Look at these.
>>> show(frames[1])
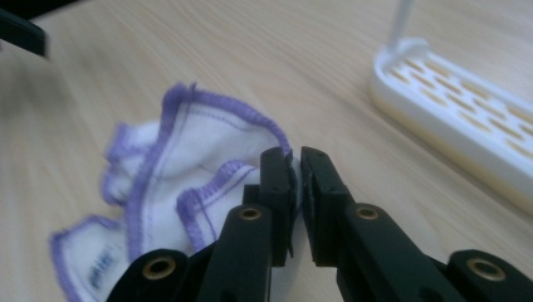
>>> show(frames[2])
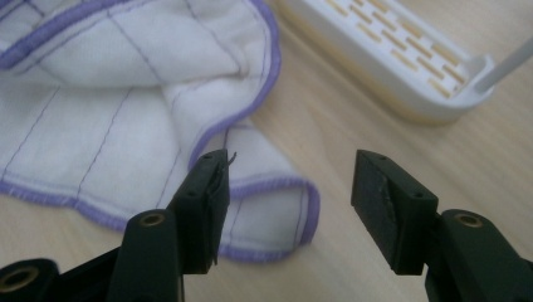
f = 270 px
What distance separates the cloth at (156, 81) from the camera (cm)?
Roughly 17.5 centimeters from the viewpoint.
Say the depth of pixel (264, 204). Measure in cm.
Somewhere near 15.4 centimeters.
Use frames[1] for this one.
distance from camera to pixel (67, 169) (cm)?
Its depth is about 21.0 centimeters.
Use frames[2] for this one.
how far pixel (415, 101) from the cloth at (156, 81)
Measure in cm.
That's roughly 16.3 centimeters.
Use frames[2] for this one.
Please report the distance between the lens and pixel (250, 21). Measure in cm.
It's roughly 18.1 centimeters from the lens.
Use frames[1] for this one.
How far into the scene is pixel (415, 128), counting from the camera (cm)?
I'd say 19.4 centimeters.
